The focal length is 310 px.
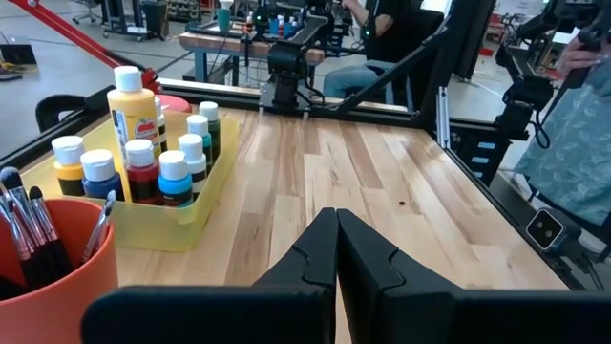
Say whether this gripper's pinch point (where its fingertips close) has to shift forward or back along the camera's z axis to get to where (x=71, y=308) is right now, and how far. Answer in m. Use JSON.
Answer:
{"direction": "forward", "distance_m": 0.055}

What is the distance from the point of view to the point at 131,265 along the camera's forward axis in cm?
32.0

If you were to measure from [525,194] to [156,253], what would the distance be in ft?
9.23

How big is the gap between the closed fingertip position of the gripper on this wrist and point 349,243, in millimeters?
30

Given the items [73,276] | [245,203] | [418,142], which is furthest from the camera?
[418,142]

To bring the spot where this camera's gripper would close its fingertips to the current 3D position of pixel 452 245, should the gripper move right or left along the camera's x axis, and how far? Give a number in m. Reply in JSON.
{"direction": "right", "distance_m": 0.186}

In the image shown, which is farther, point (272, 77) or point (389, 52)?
point (389, 52)

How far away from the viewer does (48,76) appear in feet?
10.26

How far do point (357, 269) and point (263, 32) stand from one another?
1963 millimetres

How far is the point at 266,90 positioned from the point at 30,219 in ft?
2.17

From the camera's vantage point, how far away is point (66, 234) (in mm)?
212

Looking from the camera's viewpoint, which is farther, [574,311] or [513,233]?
[513,233]

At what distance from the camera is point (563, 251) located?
0.39 metres

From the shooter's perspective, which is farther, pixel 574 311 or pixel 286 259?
pixel 286 259

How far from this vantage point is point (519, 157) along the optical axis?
260.6 centimetres

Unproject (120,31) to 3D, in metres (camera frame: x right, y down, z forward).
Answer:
(-3.025, -2.322, 4.960)

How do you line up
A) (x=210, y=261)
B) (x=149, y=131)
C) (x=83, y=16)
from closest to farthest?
(x=210, y=261), (x=149, y=131), (x=83, y=16)

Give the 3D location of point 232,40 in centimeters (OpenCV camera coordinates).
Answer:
(-40.9, -72.9, 168.0)

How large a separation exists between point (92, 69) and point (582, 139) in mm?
4627

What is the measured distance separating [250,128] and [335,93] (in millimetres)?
1746

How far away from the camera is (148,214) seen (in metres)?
0.31

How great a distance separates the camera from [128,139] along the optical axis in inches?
14.24

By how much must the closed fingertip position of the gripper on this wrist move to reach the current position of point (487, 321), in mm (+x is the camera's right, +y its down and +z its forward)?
(11, -2, -74)

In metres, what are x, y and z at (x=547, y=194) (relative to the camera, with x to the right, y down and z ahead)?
(1.722, 0.143, 2.194)

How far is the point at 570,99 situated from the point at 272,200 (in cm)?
248.2

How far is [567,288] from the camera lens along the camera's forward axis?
1.221 feet

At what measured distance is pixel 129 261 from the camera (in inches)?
12.75
